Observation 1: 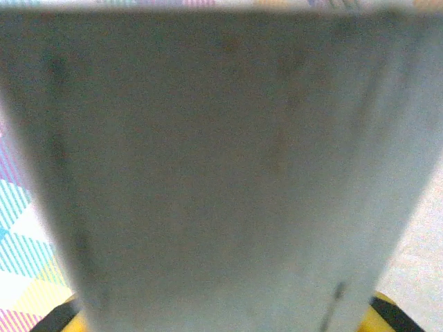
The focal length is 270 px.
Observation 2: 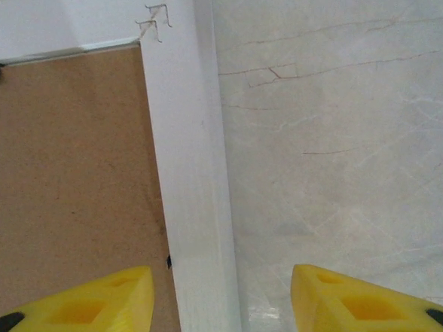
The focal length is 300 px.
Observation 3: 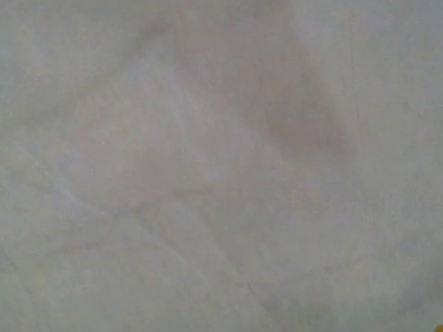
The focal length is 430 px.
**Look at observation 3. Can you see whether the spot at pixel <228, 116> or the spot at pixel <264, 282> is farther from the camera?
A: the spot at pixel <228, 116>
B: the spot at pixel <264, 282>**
A

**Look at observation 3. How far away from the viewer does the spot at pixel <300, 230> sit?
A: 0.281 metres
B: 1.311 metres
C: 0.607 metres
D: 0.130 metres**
D

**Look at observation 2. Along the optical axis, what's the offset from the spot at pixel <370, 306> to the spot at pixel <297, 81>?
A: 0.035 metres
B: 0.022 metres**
A

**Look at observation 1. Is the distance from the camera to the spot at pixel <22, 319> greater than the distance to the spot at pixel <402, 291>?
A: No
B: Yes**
B

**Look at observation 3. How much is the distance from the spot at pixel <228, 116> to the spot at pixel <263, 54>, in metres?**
0.027 metres

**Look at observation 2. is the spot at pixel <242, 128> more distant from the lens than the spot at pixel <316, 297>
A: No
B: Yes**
B

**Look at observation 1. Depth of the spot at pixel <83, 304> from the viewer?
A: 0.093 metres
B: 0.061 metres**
B

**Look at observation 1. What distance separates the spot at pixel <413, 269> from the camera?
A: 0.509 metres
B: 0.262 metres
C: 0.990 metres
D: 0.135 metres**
B

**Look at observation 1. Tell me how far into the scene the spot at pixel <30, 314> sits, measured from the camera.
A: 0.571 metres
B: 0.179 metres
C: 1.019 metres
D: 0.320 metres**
A

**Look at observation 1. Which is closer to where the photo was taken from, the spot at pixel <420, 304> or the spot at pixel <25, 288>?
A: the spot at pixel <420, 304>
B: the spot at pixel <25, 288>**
A

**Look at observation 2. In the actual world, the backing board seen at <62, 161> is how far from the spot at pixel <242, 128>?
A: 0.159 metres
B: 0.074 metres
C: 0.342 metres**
B

